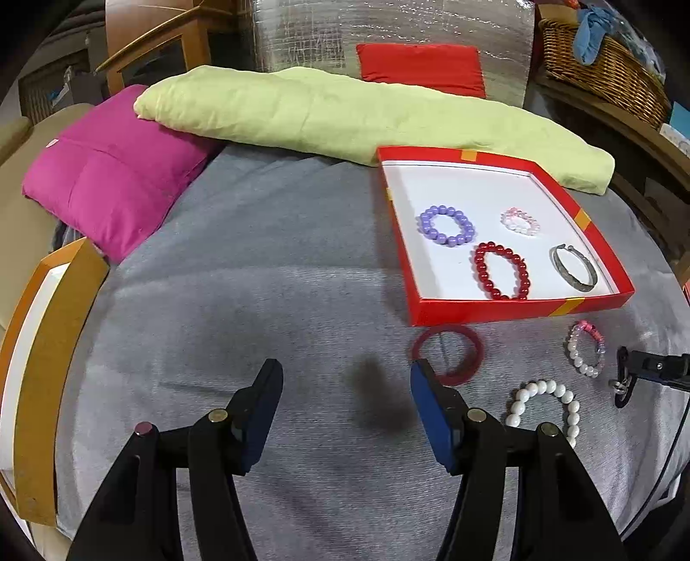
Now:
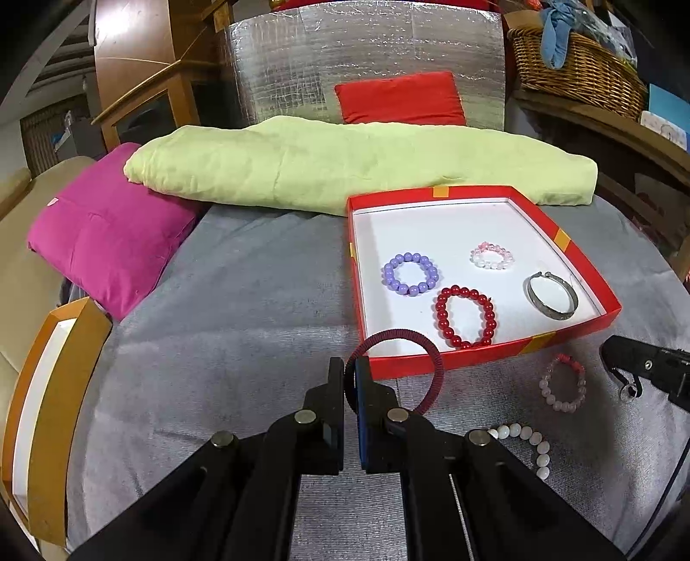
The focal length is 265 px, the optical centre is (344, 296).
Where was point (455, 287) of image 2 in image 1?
[491, 244]
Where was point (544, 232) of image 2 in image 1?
[565, 210]
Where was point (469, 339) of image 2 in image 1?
[507, 294]
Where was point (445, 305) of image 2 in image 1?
[483, 259]
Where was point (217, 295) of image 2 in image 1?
[236, 233]
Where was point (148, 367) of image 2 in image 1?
[154, 310]
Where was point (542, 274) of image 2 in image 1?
[565, 247]
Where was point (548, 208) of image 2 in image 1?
[567, 190]
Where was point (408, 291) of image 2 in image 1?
[446, 241]
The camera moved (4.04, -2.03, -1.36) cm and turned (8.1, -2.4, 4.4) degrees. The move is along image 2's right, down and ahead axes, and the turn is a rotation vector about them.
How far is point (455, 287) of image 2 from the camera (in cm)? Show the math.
Same point in image 1: (491, 244)
Lens distortion: too large to triangulate
Depth: about 22.5 cm
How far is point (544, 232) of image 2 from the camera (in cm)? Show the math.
Same point in image 1: (565, 210)
Lens distortion: too large to triangulate
Depth: about 27.3 cm
